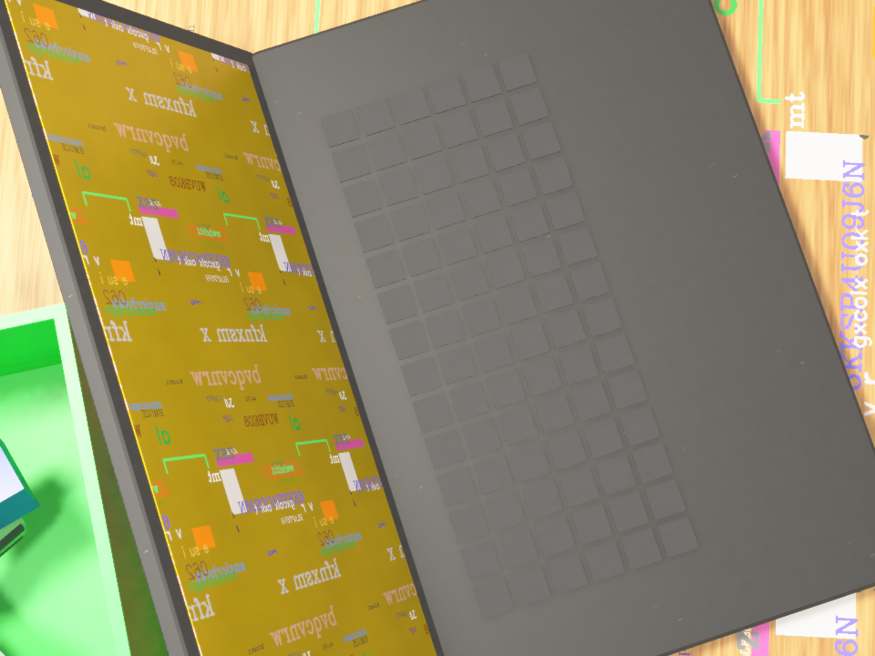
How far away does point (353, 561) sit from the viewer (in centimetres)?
71.7

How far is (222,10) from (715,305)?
29.6 cm

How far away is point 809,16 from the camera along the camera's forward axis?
0.829 metres

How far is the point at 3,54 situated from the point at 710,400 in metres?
0.377

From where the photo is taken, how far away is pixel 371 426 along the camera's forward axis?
786mm

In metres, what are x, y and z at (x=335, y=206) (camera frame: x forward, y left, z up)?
(0.802, 0.051, 0.061)

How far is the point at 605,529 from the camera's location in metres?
0.778

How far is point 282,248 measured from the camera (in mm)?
765

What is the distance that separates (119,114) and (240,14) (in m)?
0.179

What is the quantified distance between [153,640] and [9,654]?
10.0cm

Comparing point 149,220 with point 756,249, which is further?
point 756,249

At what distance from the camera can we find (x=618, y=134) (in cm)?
80.7

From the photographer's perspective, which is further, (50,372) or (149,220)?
(50,372)

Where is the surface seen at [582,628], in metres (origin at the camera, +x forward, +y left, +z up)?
(0.772, -0.070, -0.145)

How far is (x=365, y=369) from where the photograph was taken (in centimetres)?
79.0

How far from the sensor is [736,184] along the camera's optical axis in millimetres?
804

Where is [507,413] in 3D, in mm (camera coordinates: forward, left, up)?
(786, -34, -42)

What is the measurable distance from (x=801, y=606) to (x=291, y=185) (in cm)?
32.6

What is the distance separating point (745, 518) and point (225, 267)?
0.925 feet

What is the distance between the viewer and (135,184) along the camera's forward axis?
2.166 ft
